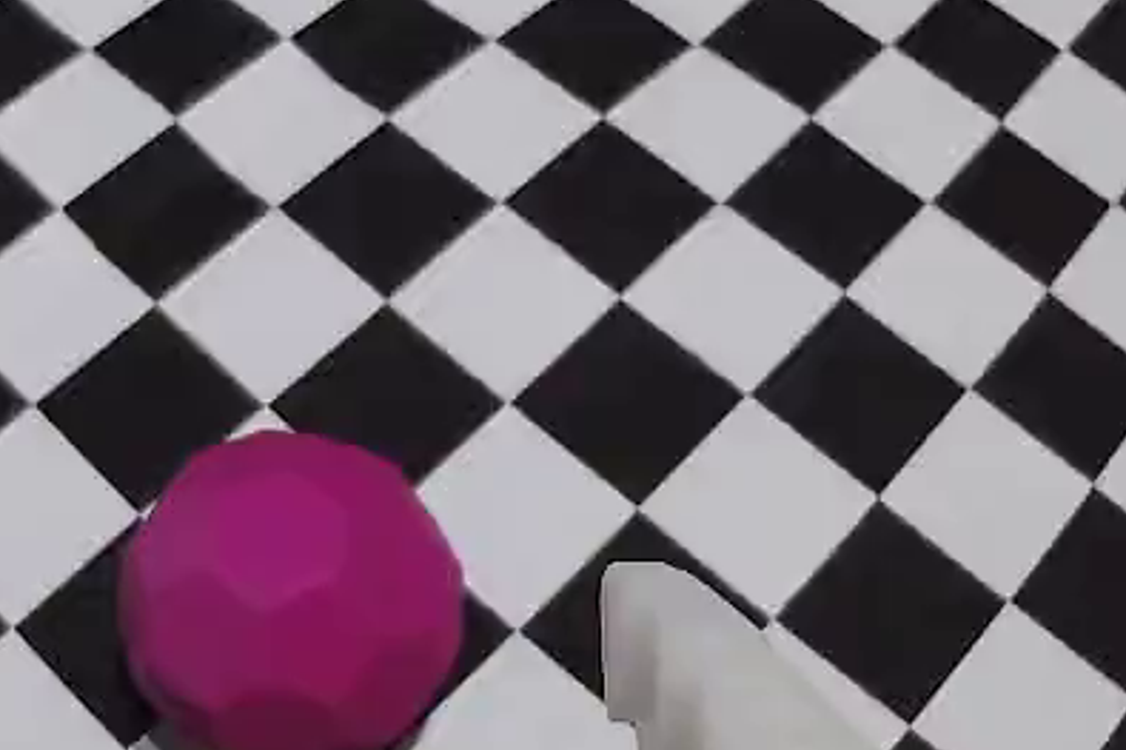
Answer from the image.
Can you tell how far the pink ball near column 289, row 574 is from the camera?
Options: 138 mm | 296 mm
138 mm
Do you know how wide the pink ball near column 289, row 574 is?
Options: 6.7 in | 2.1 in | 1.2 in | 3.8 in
1.2 in
